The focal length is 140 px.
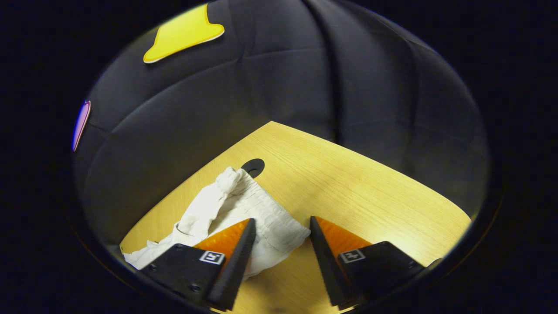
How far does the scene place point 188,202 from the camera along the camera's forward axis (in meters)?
0.24

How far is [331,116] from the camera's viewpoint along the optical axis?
0.41 metres

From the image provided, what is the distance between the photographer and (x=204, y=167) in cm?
32.7

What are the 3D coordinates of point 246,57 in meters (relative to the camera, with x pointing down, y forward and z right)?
(-0.279, 0.239, -0.081)

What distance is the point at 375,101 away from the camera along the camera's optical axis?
31.2cm

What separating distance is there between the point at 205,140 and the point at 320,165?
0.880 ft

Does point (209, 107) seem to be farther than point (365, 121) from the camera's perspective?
No

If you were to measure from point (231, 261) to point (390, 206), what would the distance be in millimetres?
166

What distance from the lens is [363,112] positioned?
1.154ft

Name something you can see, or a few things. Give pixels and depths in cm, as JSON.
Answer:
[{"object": "elastic waist", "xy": [261, 209], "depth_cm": 15.0}]

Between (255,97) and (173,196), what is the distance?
366 millimetres

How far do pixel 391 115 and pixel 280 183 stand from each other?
42.0cm

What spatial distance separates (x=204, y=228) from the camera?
132 mm

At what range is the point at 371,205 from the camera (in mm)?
128

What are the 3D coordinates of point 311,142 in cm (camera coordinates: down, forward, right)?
(-3.9, 25.5, 5.9)

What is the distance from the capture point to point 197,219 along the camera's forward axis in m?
0.14

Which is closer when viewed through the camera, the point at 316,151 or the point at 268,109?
the point at 316,151
